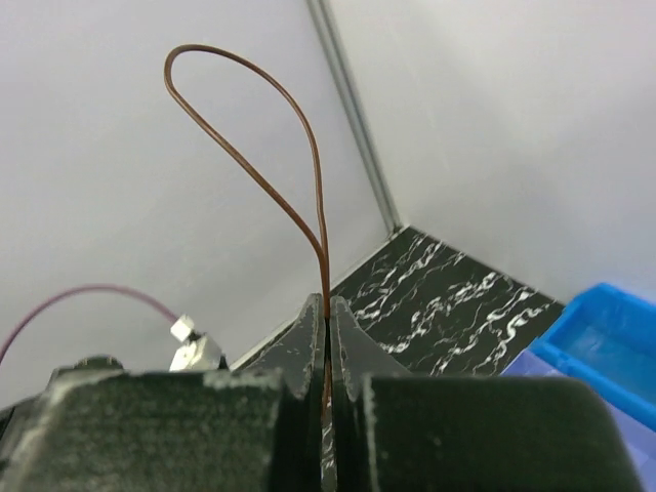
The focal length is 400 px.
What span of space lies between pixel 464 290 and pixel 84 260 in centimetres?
73.1

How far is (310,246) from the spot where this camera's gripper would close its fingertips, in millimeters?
819

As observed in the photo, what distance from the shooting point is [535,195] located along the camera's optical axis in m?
0.62

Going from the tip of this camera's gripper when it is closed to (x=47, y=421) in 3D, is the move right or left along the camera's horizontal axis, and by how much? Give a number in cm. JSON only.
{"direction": "left", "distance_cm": 2.1}

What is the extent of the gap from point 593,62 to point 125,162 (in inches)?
26.88

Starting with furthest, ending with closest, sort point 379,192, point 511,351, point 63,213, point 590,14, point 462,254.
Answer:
point 379,192 → point 462,254 → point 511,351 → point 63,213 → point 590,14

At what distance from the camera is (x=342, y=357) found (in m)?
0.09

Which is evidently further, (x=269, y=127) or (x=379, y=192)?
(x=379, y=192)

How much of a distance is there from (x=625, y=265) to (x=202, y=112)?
71.9cm

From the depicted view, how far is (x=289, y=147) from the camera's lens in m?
0.83

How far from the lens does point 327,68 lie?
80.2cm

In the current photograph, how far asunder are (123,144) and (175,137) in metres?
0.09

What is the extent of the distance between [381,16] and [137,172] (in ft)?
1.59

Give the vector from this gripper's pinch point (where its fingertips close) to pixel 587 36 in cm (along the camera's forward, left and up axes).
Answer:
(27.4, -27.4, 24.7)

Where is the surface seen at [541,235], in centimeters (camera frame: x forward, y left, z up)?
(66.7, -35.1, 2.5)

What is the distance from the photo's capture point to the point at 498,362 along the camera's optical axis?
70.6 centimetres

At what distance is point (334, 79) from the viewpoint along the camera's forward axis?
81.5 centimetres

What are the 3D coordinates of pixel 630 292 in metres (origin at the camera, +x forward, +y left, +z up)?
(0.592, -0.446, -0.063)

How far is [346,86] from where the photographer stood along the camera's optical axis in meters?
0.82

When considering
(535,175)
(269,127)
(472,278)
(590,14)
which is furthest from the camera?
(472,278)

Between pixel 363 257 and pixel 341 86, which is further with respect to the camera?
pixel 363 257

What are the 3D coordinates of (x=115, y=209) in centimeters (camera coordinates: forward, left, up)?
(69.6, 37.9, 7.1)

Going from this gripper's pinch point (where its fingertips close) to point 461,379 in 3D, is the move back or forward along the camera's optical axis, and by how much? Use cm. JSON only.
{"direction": "back", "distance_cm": 11.5}

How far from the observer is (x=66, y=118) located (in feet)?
1.99

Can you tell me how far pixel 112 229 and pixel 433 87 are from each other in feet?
1.98

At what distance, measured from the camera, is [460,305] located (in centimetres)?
81.5

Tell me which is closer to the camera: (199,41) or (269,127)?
(199,41)
